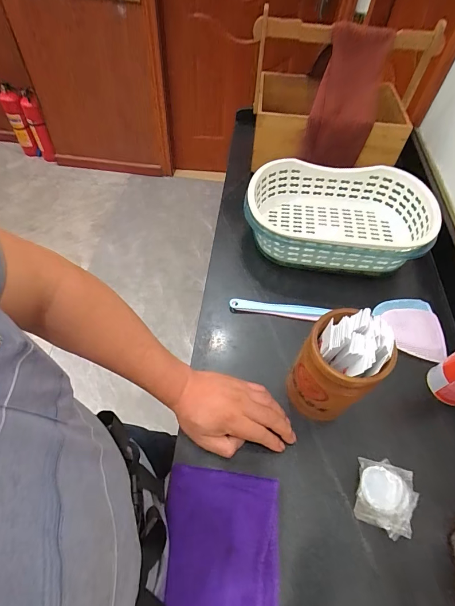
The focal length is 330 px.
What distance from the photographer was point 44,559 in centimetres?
21.3

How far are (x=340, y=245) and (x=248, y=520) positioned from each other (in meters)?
0.45

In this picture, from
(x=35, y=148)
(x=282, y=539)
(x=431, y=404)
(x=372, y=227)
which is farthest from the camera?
(x=35, y=148)

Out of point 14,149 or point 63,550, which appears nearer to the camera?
point 63,550

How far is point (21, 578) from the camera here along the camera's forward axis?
19.5 centimetres

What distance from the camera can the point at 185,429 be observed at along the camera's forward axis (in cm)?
45.7

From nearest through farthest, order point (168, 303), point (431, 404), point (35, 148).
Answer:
1. point (431, 404)
2. point (168, 303)
3. point (35, 148)

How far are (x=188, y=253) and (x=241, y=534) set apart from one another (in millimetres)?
1584

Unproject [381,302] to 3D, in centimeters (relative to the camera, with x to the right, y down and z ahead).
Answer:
(29.1, -0.1, 62.5)

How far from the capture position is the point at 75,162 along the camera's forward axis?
210.2 cm

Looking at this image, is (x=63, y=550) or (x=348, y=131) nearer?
(x=63, y=550)

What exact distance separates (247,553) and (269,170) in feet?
2.16

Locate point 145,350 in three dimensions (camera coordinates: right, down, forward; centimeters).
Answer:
(-10.2, 5.9, 41.6)

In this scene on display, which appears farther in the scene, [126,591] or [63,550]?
[126,591]

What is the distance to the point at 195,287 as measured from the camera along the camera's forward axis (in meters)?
1.69

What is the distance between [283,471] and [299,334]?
0.725ft

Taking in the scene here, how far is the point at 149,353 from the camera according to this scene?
0.42 m

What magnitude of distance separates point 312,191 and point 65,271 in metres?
0.60

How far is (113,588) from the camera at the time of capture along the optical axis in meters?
0.25

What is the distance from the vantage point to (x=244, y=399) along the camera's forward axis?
456 mm

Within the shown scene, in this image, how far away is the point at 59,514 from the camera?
0.23 m

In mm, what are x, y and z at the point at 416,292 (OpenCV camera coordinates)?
(400, -22, 703)

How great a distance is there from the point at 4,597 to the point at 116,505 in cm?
10.8
